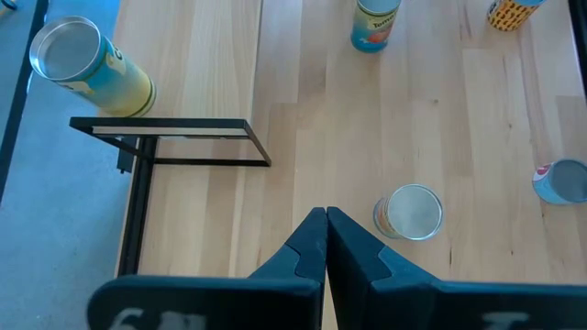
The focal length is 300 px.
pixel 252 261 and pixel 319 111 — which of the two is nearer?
pixel 252 261

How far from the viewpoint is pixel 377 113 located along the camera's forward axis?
1.630 feet

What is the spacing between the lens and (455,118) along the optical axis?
48.5cm

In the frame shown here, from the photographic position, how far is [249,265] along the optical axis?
45.7cm

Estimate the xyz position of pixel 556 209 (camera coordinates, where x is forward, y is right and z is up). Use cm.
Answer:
(44.3, 39.3, -6.2)

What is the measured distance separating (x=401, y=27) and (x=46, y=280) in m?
1.729

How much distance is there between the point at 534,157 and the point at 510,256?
16.1cm

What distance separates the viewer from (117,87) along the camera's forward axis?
0.309 meters

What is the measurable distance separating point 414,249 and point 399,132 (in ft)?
0.612

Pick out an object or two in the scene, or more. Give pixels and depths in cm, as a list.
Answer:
- yellow-labelled can [87, 66]: 27.1 cm
- shelf [170, 148]: 50.9 cm

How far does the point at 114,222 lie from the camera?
1373mm

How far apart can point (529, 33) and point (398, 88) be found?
0.827 feet

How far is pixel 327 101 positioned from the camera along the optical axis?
1.666ft

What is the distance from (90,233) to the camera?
1370 mm

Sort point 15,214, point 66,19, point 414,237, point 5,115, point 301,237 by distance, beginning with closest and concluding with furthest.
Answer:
point 301,237, point 66,19, point 414,237, point 15,214, point 5,115

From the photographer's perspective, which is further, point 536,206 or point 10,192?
point 10,192

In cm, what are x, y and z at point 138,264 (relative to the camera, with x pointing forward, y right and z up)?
(46.8, -24.9, -15.3)

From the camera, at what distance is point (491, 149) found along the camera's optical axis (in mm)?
470
